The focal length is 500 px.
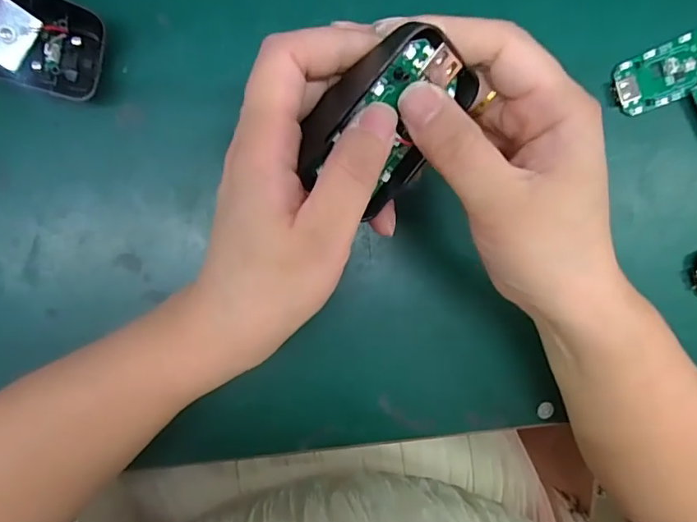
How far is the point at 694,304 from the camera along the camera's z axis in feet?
1.024

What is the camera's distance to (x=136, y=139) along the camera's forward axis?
263 mm

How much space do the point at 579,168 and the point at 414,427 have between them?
0.585 feet

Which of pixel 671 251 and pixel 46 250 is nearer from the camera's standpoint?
pixel 46 250

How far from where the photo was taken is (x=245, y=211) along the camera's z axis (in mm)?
172

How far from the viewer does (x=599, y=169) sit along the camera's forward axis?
0.632ft

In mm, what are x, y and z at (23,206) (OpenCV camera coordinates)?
(-172, -29, 260)

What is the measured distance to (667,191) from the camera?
0.309 m

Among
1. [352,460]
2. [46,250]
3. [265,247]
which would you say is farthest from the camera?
[352,460]

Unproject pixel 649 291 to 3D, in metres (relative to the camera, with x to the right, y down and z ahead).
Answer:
(0.178, 0.019, 0.311)

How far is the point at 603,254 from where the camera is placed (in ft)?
0.653

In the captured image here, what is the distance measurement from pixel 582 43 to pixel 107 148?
26.3cm

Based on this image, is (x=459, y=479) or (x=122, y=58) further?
(x=459, y=479)

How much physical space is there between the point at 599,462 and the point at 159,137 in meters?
0.292

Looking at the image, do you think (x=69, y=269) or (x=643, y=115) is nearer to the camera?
(x=69, y=269)

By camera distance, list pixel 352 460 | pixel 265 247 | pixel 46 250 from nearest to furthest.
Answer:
1. pixel 265 247
2. pixel 46 250
3. pixel 352 460

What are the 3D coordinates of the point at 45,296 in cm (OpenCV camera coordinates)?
(-16.2, 1.9, 25.9)

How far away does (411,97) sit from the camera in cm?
18.8

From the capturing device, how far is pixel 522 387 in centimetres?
30.4

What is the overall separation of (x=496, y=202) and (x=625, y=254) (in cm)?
16.3

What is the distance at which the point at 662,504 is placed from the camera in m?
0.257

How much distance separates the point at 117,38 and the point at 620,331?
27.4 centimetres

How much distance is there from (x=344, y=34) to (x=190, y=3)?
0.414ft
